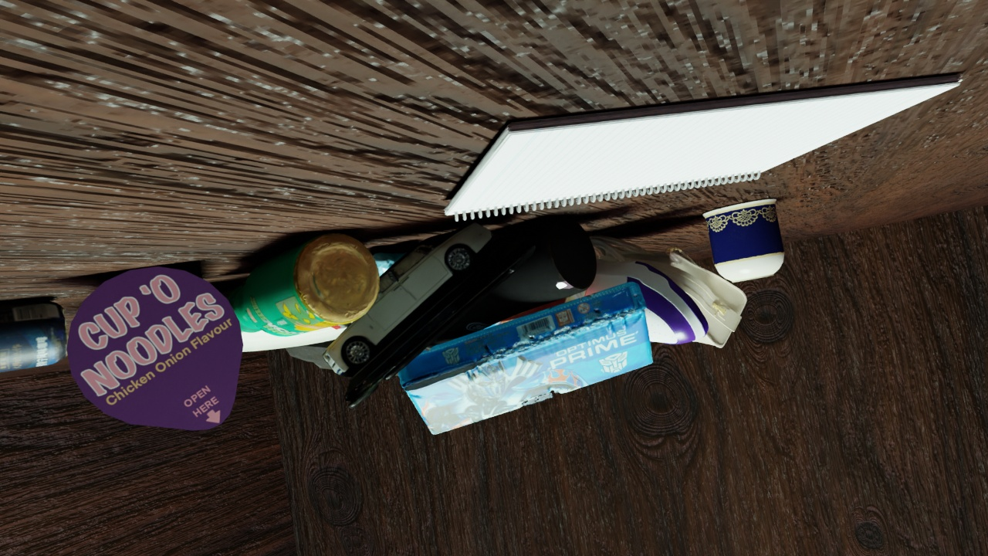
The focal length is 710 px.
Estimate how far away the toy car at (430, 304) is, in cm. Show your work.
Opposite edges: (345, 399), (526, 233)
Actual size parallel to the image plane ≈ 20.3 cm
Apparent size = √((526 − 345)² + (399 − 233)²) = 246 px
Distance from the camera = focal length × actual size / apparent size = 710 × 20.3 / 246 = 58.6 cm
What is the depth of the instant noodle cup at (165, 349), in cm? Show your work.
Opposite edges: (67, 348), (241, 348)
Actual size parallel to the image plane ≈ 14.7 cm
Apparent size = 241 − 67 = 174 px
Distance from the camera = focal length × actual size / apparent size = 710 × 14.7 / 174 = 60.0 cm
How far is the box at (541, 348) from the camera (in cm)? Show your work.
Opposite edges: (410, 400), (646, 321)
Actual size parallel to the image plane ≈ 24.6 cm
Apparent size = √((646 − 410)² + (400 − 321)²) = 249 px
Distance from the camera = focal length × actual size / apparent size = 710 × 24.6 / 249 = 70.1 cm
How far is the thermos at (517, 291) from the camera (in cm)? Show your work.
Opposite edges: (439, 337), (595, 278)
Actual size parallel to the image plane ≈ 17.0 cm
Apparent size = √((595 − 439)² + (337 − 278)²) = 167 px
Distance from the camera = focal length × actual size / apparent size = 710 × 17.0 / 167 = 72.3 cm
